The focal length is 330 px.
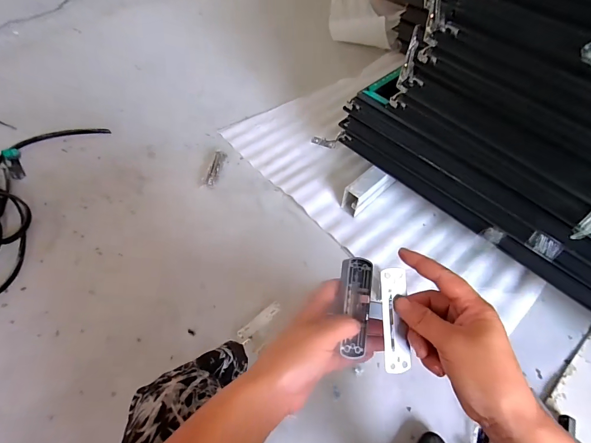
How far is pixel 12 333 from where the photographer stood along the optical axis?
0.830 meters

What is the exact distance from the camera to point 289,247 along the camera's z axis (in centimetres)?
100.1

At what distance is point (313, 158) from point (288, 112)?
21.5cm

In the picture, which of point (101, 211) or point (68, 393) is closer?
point (68, 393)

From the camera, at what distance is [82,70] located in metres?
1.490

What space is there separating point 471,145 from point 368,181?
0.300 m

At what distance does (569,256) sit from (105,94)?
67.21 inches

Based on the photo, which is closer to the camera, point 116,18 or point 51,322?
point 51,322

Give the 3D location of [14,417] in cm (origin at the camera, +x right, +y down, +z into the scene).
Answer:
(-61.6, 43.2, 73.7)

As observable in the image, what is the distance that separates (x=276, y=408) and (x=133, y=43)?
1.897m

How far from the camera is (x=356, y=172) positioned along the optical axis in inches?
46.99

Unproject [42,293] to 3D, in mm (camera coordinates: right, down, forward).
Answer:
(-678, 192, 899)

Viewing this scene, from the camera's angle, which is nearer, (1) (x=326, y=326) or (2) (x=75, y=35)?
(1) (x=326, y=326)

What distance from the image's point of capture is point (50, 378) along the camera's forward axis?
0.785 m

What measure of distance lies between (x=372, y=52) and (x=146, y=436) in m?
1.802

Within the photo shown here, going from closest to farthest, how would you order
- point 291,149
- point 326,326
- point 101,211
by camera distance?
point 326,326, point 101,211, point 291,149

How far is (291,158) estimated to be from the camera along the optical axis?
1219 mm

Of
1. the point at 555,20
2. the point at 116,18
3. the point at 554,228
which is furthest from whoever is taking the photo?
the point at 116,18

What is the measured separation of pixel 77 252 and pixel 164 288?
0.956 ft

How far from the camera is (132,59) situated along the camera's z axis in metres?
1.590

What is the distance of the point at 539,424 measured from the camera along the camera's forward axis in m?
0.229

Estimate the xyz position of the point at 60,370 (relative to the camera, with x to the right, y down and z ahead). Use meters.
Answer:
(-0.557, 0.355, 0.797)

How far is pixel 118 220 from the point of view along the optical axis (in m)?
1.015
